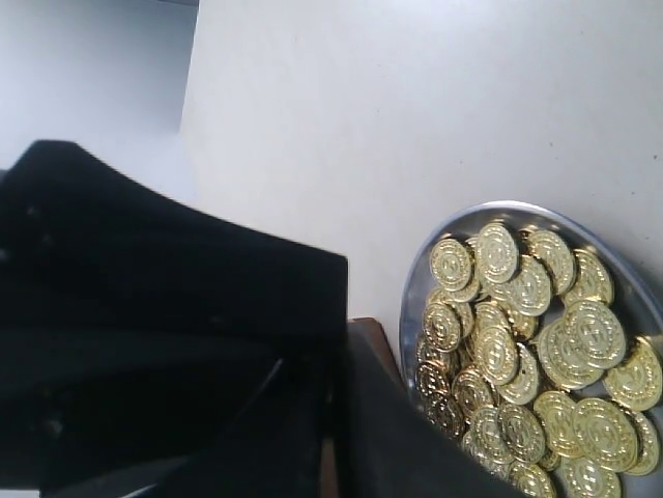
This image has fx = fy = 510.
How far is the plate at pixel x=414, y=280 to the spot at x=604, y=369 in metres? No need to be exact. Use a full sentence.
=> The distance of the plate at pixel x=414, y=280 from the spot at x=604, y=369 is about 0.14 meters.
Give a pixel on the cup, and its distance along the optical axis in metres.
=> I can't tell, because I don't see any cup.
